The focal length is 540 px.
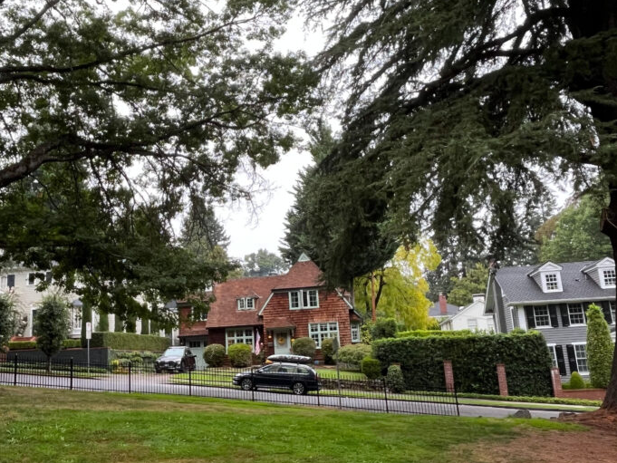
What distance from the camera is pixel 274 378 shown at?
2340cm

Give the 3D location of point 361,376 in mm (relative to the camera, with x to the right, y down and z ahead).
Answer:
(2867, 7935, 30401)

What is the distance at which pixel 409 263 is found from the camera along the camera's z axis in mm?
42026

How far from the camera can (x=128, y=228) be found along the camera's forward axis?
15.8 m

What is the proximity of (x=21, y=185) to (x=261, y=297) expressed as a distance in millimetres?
26807

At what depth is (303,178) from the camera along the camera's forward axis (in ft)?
143

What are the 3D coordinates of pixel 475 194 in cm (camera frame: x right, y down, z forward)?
(275, -62, 933)

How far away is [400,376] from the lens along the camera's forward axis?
2851 centimetres

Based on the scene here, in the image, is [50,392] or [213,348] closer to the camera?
[50,392]

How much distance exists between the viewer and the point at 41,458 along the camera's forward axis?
6594 millimetres

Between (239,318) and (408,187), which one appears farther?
(239,318)

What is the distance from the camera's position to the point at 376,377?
97.7 ft

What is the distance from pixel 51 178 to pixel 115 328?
27.4 meters

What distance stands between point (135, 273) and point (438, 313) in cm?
6402

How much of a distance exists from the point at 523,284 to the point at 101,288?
34.6 m

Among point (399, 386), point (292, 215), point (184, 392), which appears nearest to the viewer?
point (184, 392)

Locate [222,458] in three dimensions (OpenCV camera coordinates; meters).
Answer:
(-1.19, 3.12, 7.45)

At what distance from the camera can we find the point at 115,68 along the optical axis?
14.5 m

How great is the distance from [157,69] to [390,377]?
20212 millimetres

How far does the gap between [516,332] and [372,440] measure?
2365cm

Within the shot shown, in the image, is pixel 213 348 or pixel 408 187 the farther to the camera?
pixel 213 348

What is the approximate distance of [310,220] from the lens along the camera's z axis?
14433 mm

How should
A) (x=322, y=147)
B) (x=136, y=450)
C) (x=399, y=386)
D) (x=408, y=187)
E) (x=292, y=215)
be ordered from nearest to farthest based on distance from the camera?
(x=136, y=450)
(x=408, y=187)
(x=322, y=147)
(x=399, y=386)
(x=292, y=215)
